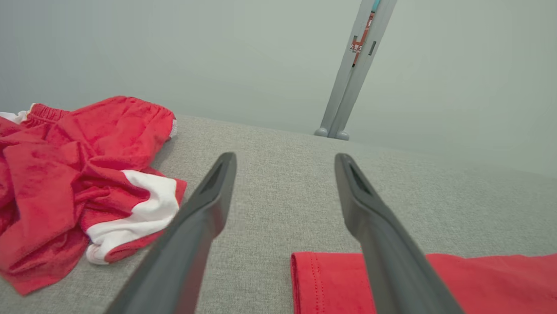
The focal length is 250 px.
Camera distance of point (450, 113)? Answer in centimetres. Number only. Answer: 72.0
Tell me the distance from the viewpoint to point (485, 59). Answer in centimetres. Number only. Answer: 63.2
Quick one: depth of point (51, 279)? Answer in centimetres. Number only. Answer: 16.6
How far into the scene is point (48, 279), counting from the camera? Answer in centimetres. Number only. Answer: 16.6
